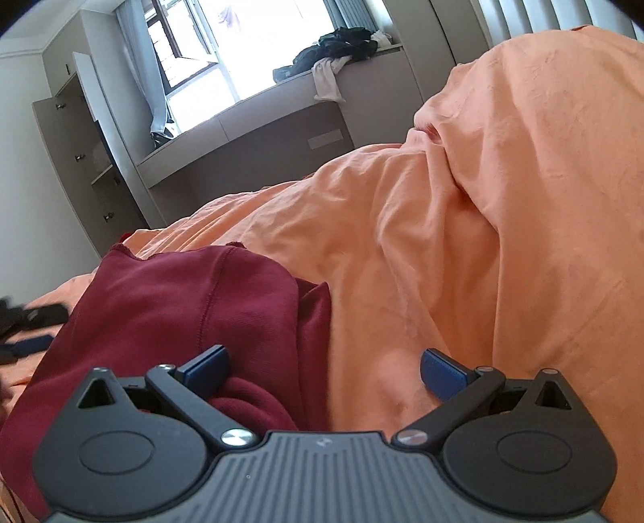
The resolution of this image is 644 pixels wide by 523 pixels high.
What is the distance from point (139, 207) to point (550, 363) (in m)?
1.988

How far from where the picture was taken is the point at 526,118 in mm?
211

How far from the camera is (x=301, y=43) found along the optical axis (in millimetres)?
1748

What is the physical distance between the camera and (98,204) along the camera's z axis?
1770mm

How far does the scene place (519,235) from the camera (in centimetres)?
15.0

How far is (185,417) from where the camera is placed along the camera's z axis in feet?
0.204

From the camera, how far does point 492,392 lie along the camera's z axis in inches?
2.79

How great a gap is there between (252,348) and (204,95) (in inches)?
101.28

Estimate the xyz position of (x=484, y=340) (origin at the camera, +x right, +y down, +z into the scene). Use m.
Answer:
(0.092, 0.034, 0.153)

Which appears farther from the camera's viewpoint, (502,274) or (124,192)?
(124,192)

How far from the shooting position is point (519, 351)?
127 millimetres

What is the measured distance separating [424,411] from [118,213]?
260.2 centimetres

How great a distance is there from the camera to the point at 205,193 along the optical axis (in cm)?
221.7

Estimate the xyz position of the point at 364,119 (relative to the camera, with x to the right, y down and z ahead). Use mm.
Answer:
(221, -899, 1475)

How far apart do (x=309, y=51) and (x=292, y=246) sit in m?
1.652

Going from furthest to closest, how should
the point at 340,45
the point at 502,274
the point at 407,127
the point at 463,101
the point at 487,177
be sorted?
the point at 407,127 → the point at 340,45 → the point at 463,101 → the point at 487,177 → the point at 502,274

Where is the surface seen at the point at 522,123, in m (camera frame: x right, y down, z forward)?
(0.193, -0.154, 0.214)

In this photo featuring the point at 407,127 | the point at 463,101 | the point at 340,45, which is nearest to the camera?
the point at 463,101

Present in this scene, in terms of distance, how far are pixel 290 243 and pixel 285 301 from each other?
99 millimetres

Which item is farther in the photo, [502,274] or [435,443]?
[502,274]

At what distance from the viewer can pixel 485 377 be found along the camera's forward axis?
0.079 m

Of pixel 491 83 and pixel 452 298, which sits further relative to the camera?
pixel 491 83

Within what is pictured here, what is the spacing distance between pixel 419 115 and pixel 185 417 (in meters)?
0.541
